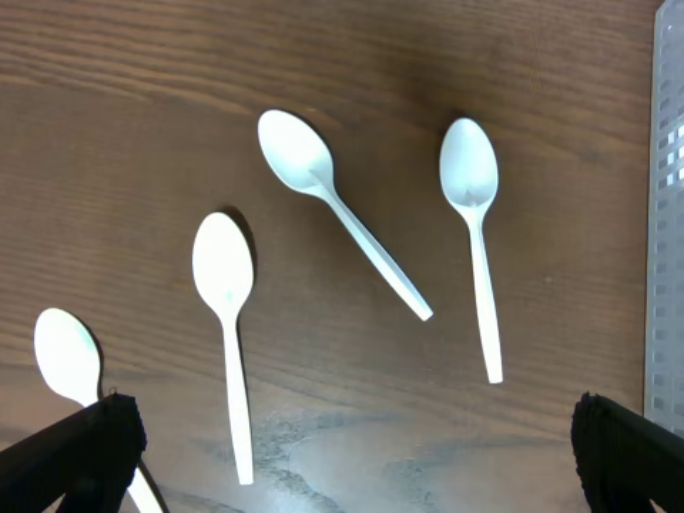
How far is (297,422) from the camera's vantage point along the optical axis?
290 millimetres

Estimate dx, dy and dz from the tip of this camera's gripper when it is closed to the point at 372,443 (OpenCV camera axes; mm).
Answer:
(18, 82, 191)

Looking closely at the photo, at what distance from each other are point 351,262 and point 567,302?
14.2 centimetres

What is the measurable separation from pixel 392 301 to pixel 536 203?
0.381 ft

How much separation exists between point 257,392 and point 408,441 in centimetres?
9.9

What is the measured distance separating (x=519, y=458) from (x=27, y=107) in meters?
0.407

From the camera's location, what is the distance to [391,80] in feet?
1.054

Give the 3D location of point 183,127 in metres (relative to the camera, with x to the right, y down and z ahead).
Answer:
(-0.110, -0.089, 0.322)

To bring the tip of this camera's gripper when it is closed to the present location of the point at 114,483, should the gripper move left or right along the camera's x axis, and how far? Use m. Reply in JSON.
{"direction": "left", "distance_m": 0.044}

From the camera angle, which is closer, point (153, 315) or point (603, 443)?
point (603, 443)

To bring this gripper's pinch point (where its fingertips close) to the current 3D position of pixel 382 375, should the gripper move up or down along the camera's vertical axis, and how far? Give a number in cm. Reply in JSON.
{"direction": "down", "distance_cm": 4.1}

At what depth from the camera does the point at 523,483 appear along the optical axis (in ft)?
0.915

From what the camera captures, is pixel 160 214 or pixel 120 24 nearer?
pixel 160 214

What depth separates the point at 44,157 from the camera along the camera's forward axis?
0.323 meters

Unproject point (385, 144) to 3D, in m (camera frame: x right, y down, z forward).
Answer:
(0.030, -0.076, 0.314)

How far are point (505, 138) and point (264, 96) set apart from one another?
0.168 metres

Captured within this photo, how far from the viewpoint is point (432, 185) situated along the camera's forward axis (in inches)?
12.15

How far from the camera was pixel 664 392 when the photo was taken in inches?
10.33

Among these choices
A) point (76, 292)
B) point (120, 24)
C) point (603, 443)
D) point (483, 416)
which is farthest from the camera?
point (120, 24)

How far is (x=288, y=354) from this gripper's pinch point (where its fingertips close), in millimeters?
206

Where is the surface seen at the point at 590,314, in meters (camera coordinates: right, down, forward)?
(0.159, 0.037, 0.292)

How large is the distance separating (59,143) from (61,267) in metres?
0.088

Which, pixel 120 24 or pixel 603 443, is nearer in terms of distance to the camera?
pixel 603 443

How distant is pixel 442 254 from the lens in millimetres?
301

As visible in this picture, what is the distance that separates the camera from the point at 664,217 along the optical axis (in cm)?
27.8

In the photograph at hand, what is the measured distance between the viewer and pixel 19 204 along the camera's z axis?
319 millimetres

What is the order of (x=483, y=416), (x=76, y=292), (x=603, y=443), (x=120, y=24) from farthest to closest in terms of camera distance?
1. (x=120, y=24)
2. (x=76, y=292)
3. (x=483, y=416)
4. (x=603, y=443)
